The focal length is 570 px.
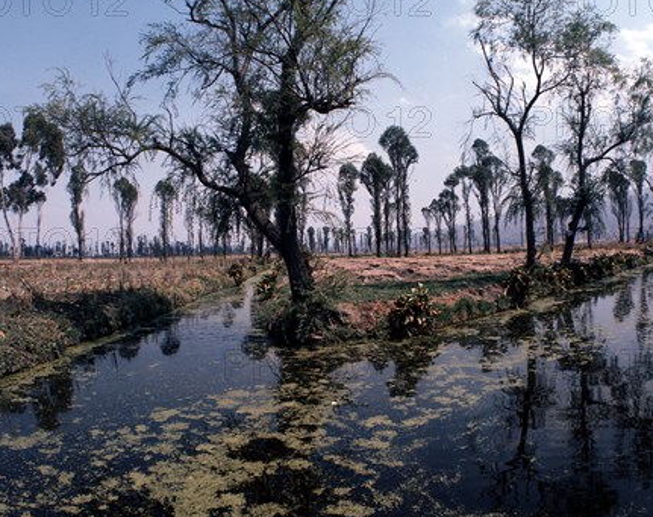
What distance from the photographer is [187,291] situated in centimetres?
2978

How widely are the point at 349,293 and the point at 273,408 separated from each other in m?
9.09

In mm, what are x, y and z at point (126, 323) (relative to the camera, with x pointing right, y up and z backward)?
(-7171, -2309, -21443)

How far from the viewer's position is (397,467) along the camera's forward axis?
7.19m

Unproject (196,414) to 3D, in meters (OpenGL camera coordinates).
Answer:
(-2.16, -2.60, -9.98)

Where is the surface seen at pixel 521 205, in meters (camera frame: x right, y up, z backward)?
(11.44, 3.10, -32.35)

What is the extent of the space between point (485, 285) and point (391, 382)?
12520 millimetres

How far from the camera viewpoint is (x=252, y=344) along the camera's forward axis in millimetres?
16471

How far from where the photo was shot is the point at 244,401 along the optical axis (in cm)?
1071

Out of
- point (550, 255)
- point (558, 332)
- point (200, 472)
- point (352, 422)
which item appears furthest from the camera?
point (550, 255)

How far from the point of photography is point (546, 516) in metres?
5.63

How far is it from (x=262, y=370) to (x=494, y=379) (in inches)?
202

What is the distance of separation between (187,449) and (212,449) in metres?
0.37

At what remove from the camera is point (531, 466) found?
689 centimetres

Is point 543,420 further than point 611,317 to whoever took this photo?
No

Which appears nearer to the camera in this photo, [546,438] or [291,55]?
[546,438]

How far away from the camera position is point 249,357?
48.5 feet

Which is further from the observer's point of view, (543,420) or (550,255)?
(550,255)

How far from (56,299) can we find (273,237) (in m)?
7.83

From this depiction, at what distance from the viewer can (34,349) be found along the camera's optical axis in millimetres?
15165

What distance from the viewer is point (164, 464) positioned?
778cm

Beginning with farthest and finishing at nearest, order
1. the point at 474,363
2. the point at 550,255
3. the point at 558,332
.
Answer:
the point at 550,255 > the point at 558,332 > the point at 474,363

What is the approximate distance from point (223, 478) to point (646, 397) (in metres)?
6.89
